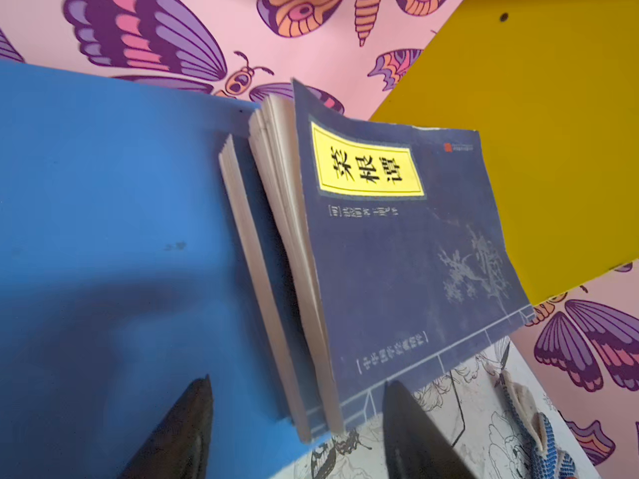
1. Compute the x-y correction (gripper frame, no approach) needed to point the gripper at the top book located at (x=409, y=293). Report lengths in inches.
2.3 inches to the right and 0.8 inches down
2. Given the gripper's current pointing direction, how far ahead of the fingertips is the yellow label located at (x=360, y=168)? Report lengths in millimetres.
105 millimetres
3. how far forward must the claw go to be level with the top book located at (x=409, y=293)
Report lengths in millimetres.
67 millimetres
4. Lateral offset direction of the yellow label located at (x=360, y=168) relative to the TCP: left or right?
right
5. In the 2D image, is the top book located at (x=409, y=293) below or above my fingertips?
above
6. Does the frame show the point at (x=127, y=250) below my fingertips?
no
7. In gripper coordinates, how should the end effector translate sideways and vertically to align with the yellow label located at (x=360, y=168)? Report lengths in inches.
1.4 inches to the right and 1.0 inches up
